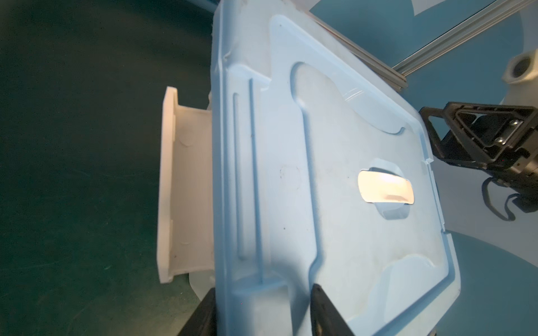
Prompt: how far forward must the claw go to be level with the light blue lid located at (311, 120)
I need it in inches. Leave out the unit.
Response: 2.6

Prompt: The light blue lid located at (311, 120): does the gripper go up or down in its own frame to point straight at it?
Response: up

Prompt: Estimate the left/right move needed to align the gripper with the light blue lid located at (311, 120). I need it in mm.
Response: right 32

